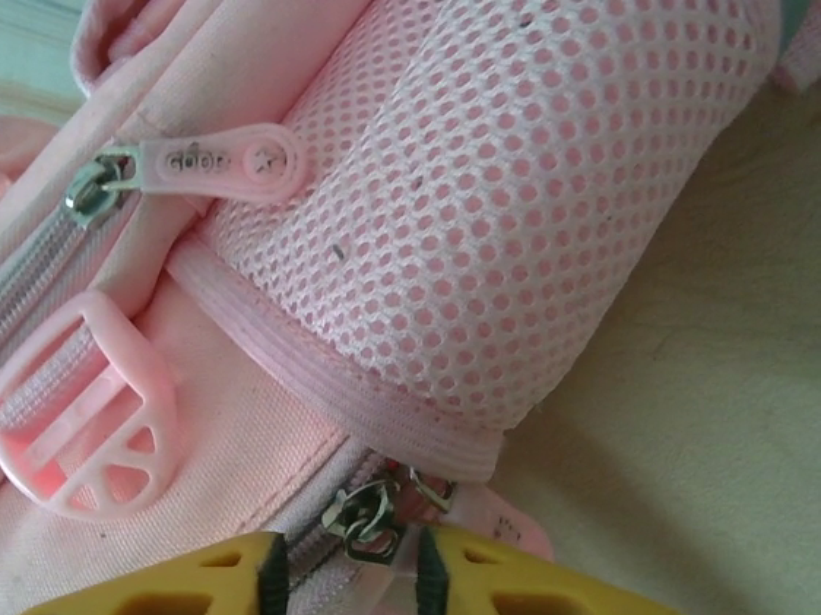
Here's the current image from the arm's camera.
Prompt: Relative to the gripper, is the pink fabric at pixel 504,146 positioned on the left or the right in this image?
Options: right | left
Response: right

Prompt: Vertically in the frame, which direction is the pink fabric at pixel 504,146 from the backpack at pixel 414,273: down or up?
Options: down | up
Response: up

